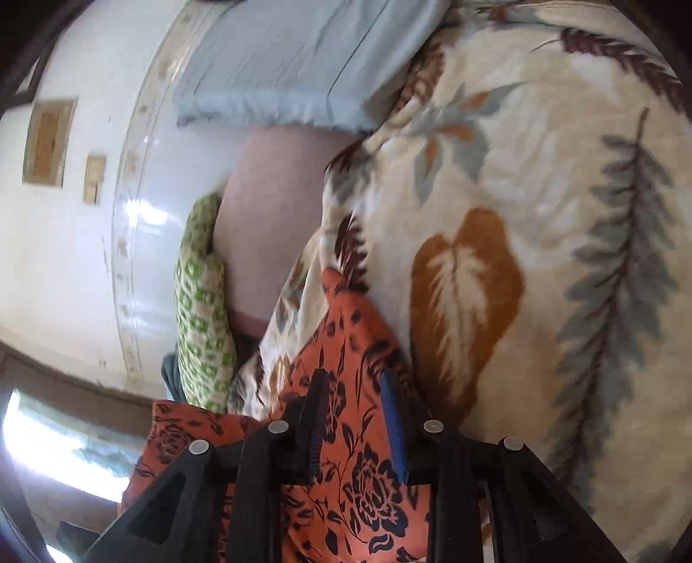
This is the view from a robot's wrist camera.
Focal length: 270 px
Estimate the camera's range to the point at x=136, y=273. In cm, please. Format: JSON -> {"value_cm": 72.3}
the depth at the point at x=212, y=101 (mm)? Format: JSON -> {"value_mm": 312}
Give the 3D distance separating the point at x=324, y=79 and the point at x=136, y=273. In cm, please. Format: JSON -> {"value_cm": 91.0}
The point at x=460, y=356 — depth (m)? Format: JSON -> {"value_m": 0.169}
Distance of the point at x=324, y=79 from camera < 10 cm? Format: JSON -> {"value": false}
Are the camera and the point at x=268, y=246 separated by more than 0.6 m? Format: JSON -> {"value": false}
